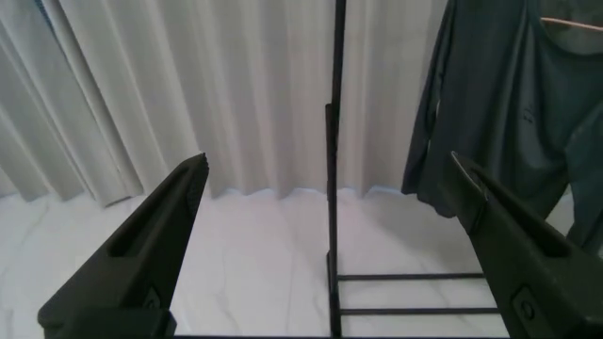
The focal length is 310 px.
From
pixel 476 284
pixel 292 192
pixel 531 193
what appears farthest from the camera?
pixel 292 192

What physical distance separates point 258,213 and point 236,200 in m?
0.169

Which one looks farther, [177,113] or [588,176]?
[177,113]

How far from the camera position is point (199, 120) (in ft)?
4.780

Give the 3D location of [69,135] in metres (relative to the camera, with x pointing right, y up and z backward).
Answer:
(-1.087, 0.177, -1.430)

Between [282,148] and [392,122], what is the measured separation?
54.5 centimetres

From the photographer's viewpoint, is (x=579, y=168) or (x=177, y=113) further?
(x=177, y=113)

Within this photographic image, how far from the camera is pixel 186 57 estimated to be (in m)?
1.302

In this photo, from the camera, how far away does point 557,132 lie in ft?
2.096

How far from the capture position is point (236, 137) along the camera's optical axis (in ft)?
4.922

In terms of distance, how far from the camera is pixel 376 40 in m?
1.224

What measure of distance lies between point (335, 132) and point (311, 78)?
653mm

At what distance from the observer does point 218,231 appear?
145.5 cm

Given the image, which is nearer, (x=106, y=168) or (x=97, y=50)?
(x=97, y=50)

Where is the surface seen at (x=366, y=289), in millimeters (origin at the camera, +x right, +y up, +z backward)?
(253, -443, -1149)

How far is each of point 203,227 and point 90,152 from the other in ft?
2.255

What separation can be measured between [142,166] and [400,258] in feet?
4.359

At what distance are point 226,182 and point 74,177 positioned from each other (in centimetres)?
82.8

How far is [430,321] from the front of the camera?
1031 mm

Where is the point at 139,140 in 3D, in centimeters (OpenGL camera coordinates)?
(-78.2, 15.6, -149.6)

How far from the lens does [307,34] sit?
4.022 feet

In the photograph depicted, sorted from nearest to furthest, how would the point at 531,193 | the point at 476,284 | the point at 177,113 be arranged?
the point at 531,193 → the point at 476,284 → the point at 177,113

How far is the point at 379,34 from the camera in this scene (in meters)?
1.210
